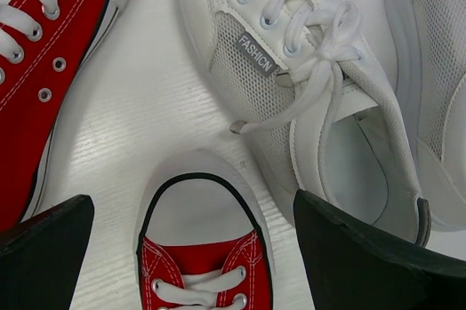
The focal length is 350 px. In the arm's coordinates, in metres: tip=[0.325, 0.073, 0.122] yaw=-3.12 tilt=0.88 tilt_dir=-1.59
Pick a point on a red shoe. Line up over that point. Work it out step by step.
Red shoe: at (205, 264)
Where the gripper would land: (191, 190)
Offset right in the image ~ 0.007 m
Offset up in the image ~ -0.043 m
Image right, in the arm's axes = (cos(yaw), sin(yaw)) = (cos(-3.12), sin(-3.12)) = (-1.000, -0.022)
Image up, in the arm's axes = (-sin(yaw), cos(yaw)) = (0.022, -1.000)
Move = offset right * image right + offset up * image up = 0.007 * (-1.000, -0.022) + (-0.043) * (0.022, -1.000) = (-0.008, 0.043) m
Goal = tip + move = (0.325, 0.073) + (-0.008, 0.043) = (0.317, 0.116) m
Length of the move = sqrt((-0.008)**2 + 0.043**2) = 0.044 m
Already lined up (within 0.02 m)? 0.044 >= 0.02, so no
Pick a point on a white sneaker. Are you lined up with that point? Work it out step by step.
White sneaker: at (290, 62)
Where the gripper would land: (191, 190)
Offset right in the image ~ 0.050 m
Offset up in the image ~ 0.067 m
Image right, in the arm's axes = (cos(yaw), sin(yaw)) = (cos(-3.12), sin(-3.12)) = (-1.000, -0.022)
Image up, in the arm's axes = (-sin(yaw), cos(yaw)) = (0.022, -1.000)
Move = offset right * image right + offset up * image up = 0.050 * (-1.000, -0.022) + 0.067 * (0.022, -1.000) = (-0.049, -0.068) m
Goal = tip + move = (0.325, 0.073) + (-0.049, -0.068) = (0.276, 0.005) m
Length of the move = sqrt((-0.049)**2 + (-0.068)**2) = 0.084 m
Lined up (within 0.02 m)? 0.084 >= 0.02, so no
